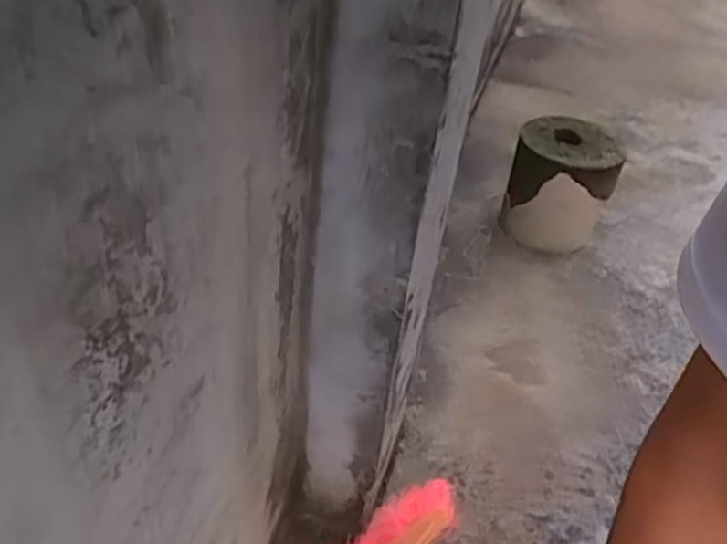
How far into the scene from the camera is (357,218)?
2.508ft

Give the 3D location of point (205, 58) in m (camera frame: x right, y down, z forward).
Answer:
(-0.102, -0.138, 0.455)

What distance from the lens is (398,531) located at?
40.99 inches

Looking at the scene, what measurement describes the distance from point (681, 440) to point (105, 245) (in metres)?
0.320

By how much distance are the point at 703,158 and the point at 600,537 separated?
65.78 inches

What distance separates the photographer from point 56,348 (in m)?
0.365

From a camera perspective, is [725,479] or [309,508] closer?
[725,479]

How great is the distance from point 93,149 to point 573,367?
139.7 centimetres

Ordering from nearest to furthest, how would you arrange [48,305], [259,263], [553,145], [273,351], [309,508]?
[48,305], [259,263], [273,351], [309,508], [553,145]

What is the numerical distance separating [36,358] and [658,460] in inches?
12.75

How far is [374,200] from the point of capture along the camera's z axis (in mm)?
726

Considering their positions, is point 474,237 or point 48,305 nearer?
point 48,305

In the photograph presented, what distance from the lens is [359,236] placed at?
781 mm

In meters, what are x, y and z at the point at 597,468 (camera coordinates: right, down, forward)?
(0.445, 0.374, 1.335)

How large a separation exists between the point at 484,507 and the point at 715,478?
94.8 cm

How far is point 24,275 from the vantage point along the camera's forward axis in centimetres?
32.1

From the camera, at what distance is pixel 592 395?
1.494 metres

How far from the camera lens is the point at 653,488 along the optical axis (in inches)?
14.69

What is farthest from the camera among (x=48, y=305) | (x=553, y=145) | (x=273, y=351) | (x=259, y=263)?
(x=553, y=145)

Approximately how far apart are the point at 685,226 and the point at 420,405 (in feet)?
3.736

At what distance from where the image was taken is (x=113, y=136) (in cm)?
35.8

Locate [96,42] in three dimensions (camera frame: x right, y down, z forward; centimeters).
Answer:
(-12.0, -10.4, 31.7)

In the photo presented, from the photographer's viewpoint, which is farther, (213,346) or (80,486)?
(213,346)
